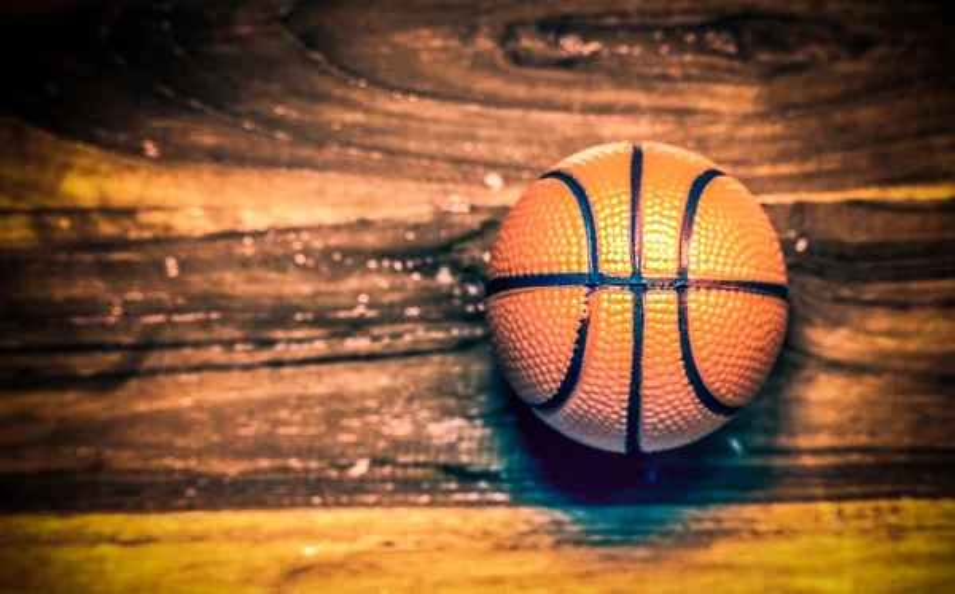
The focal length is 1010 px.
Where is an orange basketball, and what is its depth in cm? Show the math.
Pixel: (635, 298)
Edge pixels: (629, 451), (639, 145)
Apparent span = sqrt((639 - 629)**2 + (451 - 145)**2) = 306 px
True span ~ 6.4 cm
Depth = focal length * true span / apparent span = 1010 * 6.4 / 306 = 21.1 cm
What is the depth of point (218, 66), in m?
0.267
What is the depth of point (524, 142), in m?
0.262
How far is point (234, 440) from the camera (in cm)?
25.9
